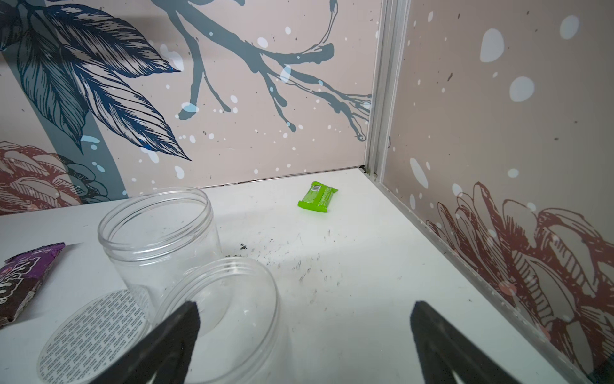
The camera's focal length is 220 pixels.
How far must the fingertips go to be at the green packet @ x=316, y=200?
Something like 29.1 centimetres.
